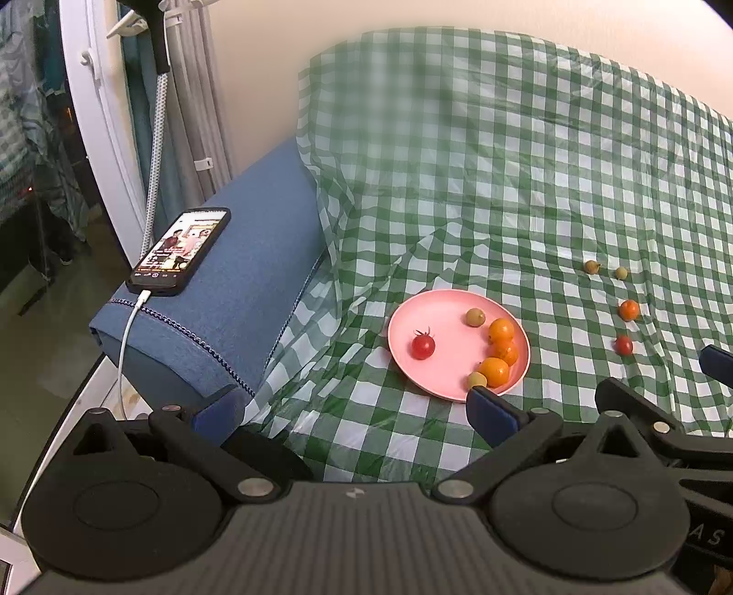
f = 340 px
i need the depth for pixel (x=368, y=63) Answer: 61.3 cm
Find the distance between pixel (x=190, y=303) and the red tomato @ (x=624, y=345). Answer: 59.8 cm
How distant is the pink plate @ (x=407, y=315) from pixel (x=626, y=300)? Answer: 44.7 cm
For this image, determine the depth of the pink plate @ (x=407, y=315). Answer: 48.2 cm
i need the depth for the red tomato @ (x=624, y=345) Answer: 41.0 cm
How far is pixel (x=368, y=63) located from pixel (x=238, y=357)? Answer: 66.8 cm
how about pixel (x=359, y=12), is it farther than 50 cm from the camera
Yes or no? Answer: yes
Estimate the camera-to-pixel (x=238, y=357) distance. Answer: 33.0 cm
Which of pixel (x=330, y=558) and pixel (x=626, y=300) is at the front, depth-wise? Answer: pixel (x=330, y=558)
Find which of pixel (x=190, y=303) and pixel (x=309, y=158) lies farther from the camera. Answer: pixel (x=309, y=158)
